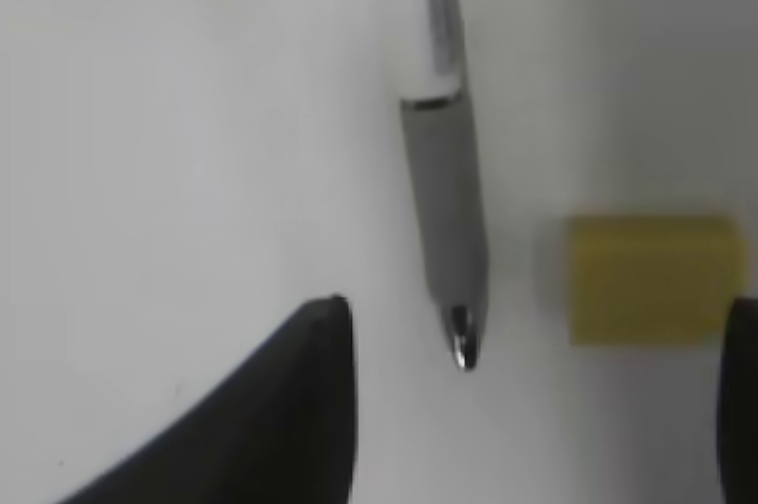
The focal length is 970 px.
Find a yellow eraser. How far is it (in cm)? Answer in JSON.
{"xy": [656, 282], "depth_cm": 17.6}
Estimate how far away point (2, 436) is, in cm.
20.2
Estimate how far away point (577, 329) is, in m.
0.179
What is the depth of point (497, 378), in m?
0.194
